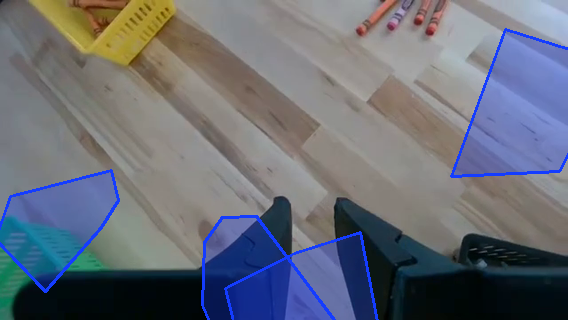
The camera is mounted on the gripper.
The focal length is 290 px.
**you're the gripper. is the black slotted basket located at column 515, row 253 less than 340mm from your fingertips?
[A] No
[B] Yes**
B

